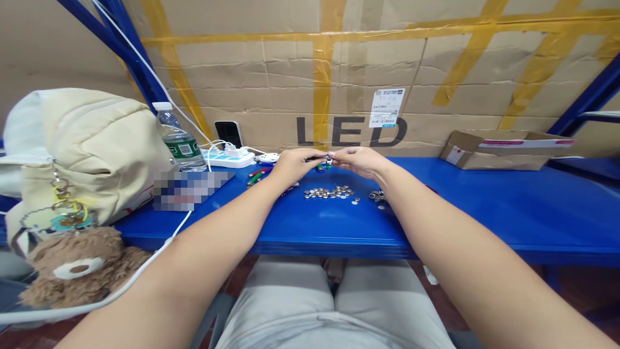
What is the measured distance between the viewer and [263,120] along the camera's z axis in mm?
514

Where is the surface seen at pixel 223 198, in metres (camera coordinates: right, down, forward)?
(-0.175, 0.065, 0.350)

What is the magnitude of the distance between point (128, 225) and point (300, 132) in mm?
466

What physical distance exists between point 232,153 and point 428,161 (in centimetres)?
62.2

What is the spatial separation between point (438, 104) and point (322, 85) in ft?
1.038

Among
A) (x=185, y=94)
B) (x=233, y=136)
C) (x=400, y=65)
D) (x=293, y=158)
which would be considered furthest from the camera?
(x=233, y=136)

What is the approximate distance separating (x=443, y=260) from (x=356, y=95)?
0.477m

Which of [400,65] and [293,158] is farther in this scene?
[400,65]

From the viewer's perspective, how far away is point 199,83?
1.435 ft

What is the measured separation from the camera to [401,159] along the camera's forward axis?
617 millimetres

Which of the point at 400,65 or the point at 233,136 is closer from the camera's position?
the point at 400,65

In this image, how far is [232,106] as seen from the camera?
1.580 ft

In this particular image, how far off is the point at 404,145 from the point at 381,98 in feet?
0.682

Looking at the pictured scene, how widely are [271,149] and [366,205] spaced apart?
0.391 meters

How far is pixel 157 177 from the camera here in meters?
0.382

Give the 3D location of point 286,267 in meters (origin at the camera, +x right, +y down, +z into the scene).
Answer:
(-0.059, 0.305, 0.447)

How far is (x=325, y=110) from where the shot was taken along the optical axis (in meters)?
0.488

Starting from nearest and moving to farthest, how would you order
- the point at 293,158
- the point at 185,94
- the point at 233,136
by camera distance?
1. the point at 293,158
2. the point at 185,94
3. the point at 233,136

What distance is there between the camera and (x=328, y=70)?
0.416 metres

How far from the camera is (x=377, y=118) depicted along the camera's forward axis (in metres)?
0.497

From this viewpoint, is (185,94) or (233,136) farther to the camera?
(233,136)

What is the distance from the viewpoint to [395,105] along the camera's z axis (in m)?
0.468

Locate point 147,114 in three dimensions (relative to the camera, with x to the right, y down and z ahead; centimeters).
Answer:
(-31.9, -15.6, 32.5)
